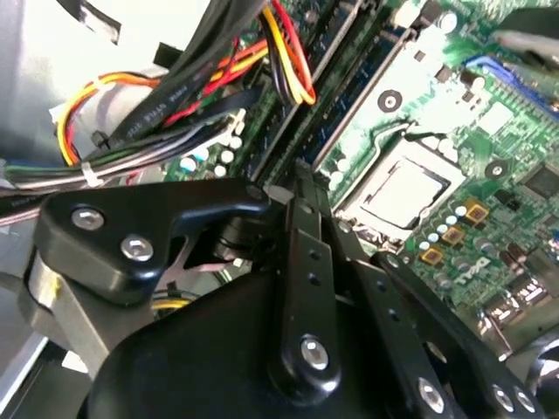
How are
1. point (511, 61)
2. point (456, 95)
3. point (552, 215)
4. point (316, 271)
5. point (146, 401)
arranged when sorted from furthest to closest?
point (552, 215) > point (456, 95) > point (511, 61) > point (316, 271) > point (146, 401)

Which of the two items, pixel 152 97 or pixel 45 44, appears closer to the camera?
pixel 152 97

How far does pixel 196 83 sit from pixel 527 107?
0.161 m

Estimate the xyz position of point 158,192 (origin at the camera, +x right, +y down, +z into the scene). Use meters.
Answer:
(-0.031, -0.004, 0.091)

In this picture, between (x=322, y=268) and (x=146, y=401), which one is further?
(x=322, y=268)

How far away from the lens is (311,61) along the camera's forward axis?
135 mm

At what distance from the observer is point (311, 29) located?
14.1 centimetres

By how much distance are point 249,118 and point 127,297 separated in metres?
0.113

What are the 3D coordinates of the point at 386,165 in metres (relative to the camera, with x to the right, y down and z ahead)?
(0.056, -0.022, 0.179)

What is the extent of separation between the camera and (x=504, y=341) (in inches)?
8.96

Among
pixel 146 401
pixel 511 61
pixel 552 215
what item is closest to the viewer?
pixel 146 401

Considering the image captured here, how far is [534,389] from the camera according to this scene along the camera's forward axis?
0.620ft

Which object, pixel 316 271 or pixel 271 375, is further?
pixel 316 271

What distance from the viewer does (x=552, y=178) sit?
0.189 m

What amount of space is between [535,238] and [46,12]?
0.969 ft

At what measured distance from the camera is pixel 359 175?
183 mm

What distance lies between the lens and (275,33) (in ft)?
0.301

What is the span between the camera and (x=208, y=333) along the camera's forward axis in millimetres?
65

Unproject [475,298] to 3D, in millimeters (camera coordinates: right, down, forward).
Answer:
(140, 64, 243)

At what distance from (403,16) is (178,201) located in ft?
0.357

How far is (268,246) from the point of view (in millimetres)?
108

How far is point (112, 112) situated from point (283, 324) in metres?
0.164

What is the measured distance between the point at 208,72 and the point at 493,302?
9.76 inches
